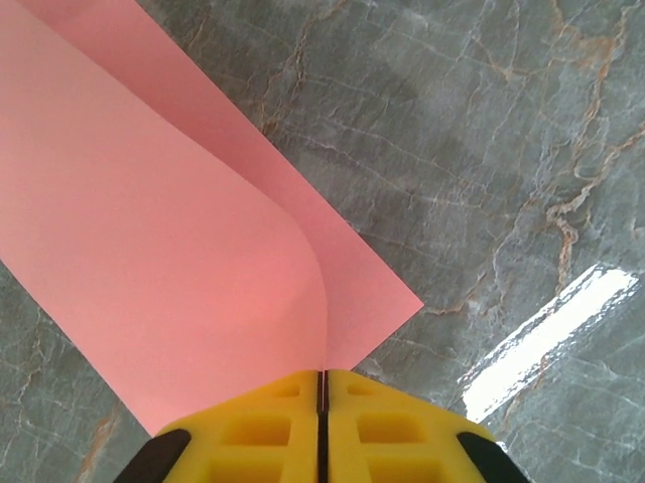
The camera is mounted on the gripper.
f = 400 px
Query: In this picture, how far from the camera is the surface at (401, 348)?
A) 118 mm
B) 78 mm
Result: A) 118 mm
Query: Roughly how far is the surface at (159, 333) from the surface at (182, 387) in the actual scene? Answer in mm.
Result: 19 mm
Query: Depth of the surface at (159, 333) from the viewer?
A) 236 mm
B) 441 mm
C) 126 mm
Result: C) 126 mm
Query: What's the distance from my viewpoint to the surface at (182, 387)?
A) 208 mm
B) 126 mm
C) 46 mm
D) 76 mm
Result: B) 126 mm
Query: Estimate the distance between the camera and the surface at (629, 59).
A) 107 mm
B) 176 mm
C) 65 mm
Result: A) 107 mm
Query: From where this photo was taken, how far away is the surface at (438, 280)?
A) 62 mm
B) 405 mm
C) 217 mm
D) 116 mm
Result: D) 116 mm
